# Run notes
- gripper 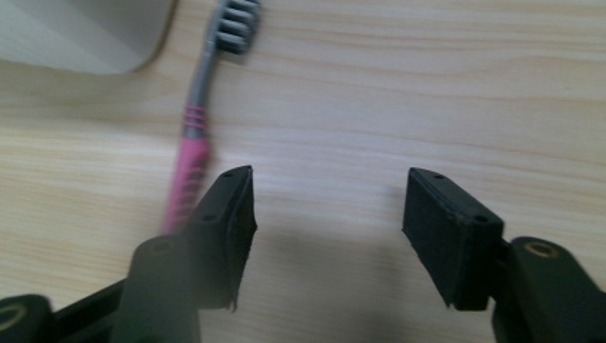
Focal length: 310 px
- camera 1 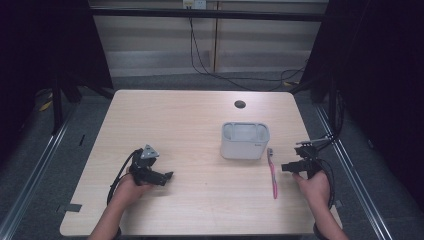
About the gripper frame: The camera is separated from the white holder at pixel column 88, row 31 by 11 cm.
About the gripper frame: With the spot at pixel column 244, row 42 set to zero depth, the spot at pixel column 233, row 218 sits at -6 cm.
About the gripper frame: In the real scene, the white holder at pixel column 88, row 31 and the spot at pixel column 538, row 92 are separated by 17 cm, point to point.
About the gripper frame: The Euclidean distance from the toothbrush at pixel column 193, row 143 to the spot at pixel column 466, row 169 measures 11 cm.
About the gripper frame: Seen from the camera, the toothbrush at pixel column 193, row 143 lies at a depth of 12 cm.
